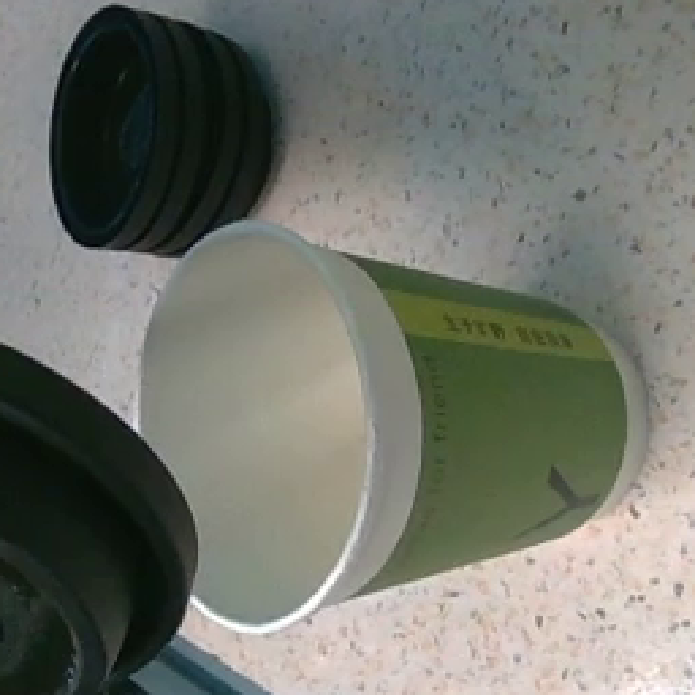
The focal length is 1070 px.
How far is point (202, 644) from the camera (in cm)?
43.9
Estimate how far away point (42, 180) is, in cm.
57.3
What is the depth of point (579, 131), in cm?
29.4
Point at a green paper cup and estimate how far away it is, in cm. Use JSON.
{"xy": [373, 424], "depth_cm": 19.6}
